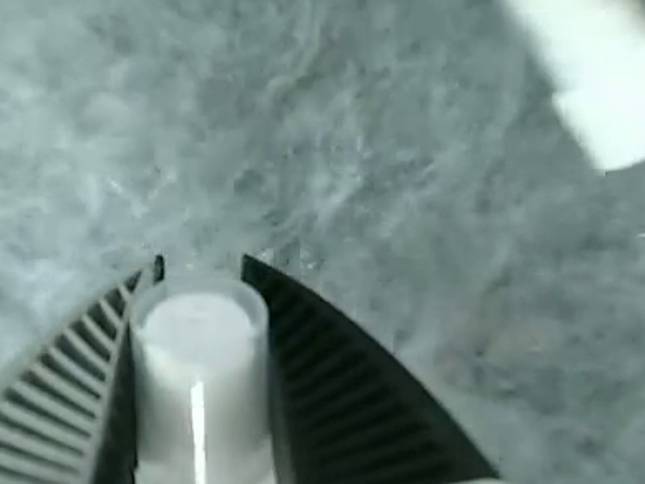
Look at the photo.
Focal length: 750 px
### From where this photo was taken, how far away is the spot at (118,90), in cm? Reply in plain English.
The spot at (118,90) is at a depth of 14.6 cm.

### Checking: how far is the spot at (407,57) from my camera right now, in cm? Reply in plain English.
The range from the camera to the spot at (407,57) is 15.0 cm.

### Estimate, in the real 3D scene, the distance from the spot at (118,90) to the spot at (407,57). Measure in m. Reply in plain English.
The real-world distance between the spot at (118,90) and the spot at (407,57) is approximately 0.058 m.

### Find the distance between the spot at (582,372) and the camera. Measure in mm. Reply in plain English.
The distance between the lens and the spot at (582,372) is 175 mm.

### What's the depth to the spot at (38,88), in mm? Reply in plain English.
The distance from the camera to the spot at (38,88) is 145 mm.

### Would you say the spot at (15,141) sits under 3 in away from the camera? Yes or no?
no

